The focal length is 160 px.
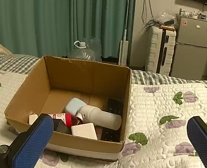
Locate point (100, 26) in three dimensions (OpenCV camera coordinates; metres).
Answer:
(-0.052, -0.786, 2.115)

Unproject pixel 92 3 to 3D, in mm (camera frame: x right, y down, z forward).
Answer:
(-177, -1091, 1989)

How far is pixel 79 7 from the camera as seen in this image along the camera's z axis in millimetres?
2036

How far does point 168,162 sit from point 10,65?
23.06 inches

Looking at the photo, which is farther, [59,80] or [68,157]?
[59,80]

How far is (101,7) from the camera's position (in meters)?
1.991

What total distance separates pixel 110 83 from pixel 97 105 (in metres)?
0.064

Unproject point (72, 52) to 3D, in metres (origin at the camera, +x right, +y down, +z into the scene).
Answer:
(-0.330, -0.322, 1.654)

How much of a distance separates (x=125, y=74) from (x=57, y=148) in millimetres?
219

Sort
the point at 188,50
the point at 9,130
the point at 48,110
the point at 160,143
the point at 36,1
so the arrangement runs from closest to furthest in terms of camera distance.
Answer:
1. the point at 160,143
2. the point at 9,130
3. the point at 48,110
4. the point at 36,1
5. the point at 188,50

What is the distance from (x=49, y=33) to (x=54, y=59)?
60.98 inches

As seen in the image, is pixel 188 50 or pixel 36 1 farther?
pixel 188 50

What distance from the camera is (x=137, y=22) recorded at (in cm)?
192.2

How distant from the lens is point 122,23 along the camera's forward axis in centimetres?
202.4

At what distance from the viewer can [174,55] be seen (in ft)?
5.240

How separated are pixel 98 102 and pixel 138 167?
200 millimetres

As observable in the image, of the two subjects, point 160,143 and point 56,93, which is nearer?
point 160,143

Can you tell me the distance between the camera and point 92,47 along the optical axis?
1979mm

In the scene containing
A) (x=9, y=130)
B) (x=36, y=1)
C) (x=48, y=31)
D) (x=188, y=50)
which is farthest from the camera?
(x=48, y=31)

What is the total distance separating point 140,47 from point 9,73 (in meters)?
1.838

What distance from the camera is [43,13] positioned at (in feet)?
5.022

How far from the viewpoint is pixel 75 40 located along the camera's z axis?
2.256 metres

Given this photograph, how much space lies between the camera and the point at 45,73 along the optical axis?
39.0 centimetres
